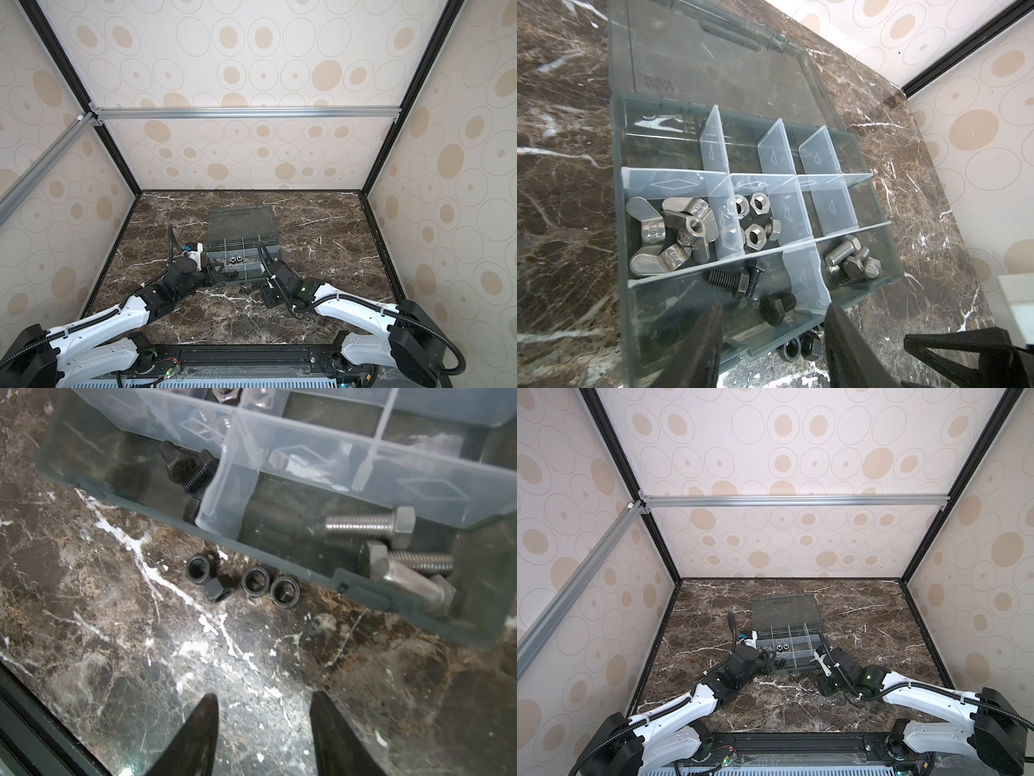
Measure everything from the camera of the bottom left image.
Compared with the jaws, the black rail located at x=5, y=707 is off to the left.
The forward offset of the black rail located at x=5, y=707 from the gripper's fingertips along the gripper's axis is 7.4 cm.
